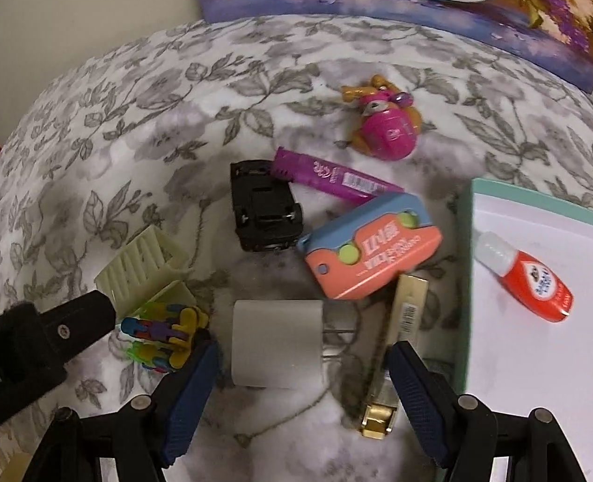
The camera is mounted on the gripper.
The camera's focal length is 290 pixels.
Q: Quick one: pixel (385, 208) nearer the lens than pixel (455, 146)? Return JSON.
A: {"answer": true}
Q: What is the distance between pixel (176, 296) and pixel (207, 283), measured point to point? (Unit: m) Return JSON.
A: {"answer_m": 0.021}
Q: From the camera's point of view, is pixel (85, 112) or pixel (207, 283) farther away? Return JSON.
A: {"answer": "pixel (85, 112)"}
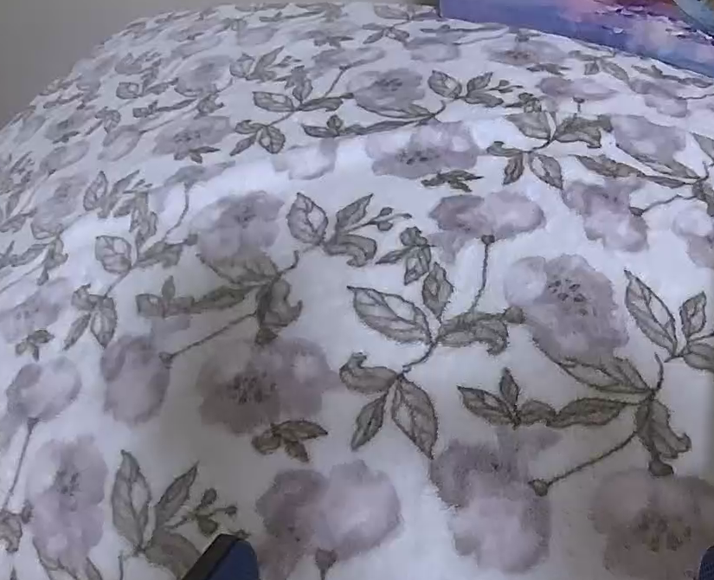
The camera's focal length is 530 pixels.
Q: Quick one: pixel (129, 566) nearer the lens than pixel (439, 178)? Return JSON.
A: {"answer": true}
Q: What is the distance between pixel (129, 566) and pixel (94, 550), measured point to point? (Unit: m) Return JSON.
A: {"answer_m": 0.024}
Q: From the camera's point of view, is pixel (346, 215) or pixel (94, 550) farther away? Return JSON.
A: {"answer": "pixel (346, 215)"}
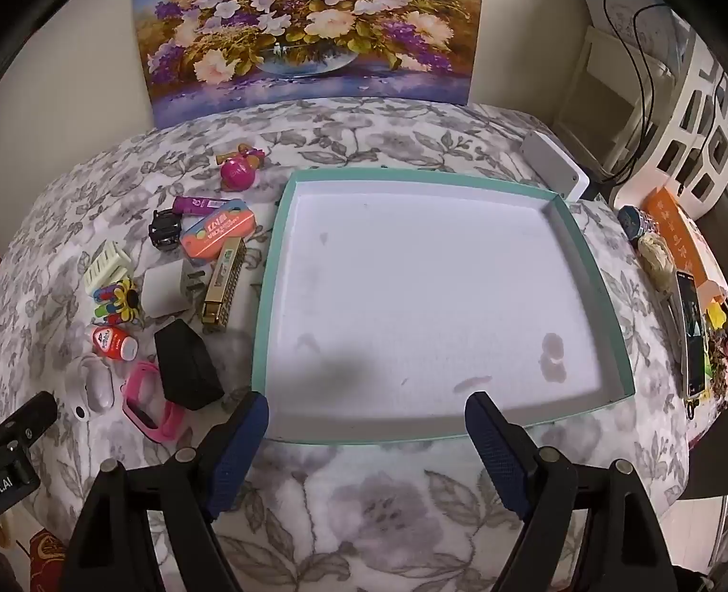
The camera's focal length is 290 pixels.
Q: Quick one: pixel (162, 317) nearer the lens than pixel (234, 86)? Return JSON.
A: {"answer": true}
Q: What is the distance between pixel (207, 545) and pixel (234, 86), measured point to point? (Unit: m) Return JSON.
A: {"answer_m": 0.565}
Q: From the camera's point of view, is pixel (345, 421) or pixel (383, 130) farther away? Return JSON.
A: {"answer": "pixel (383, 130)"}
